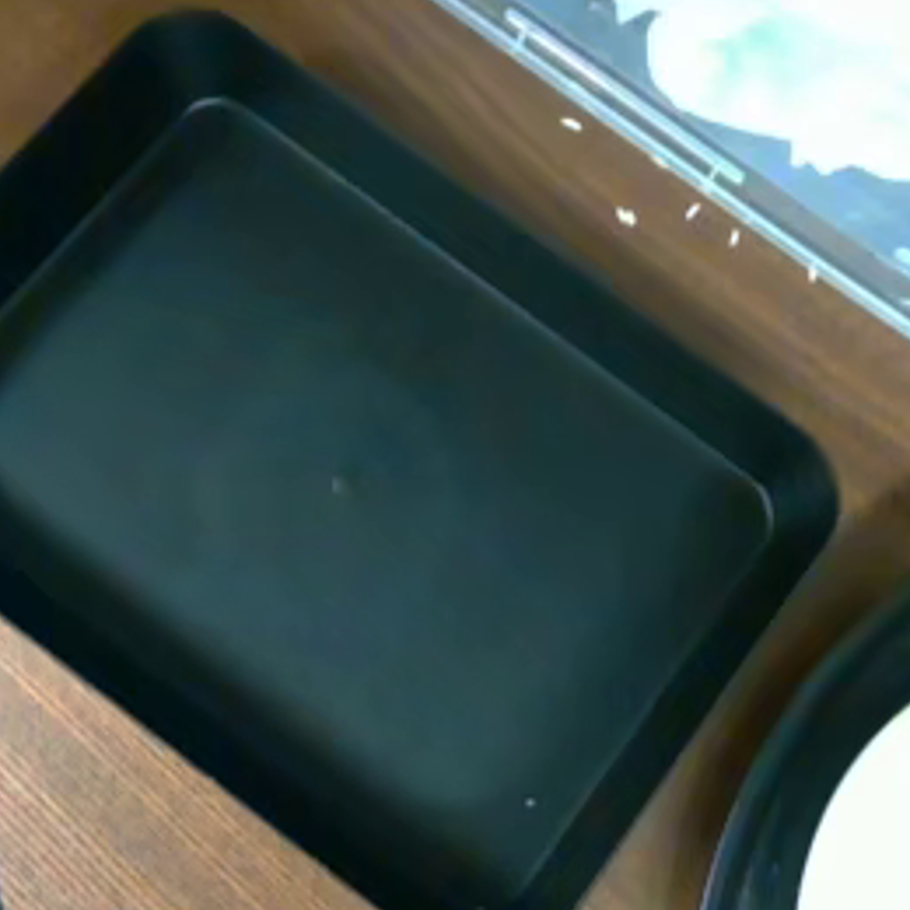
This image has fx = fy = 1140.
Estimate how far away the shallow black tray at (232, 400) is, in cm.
36.6
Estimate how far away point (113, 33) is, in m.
0.405
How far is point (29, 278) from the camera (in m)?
0.380
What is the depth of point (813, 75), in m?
0.357
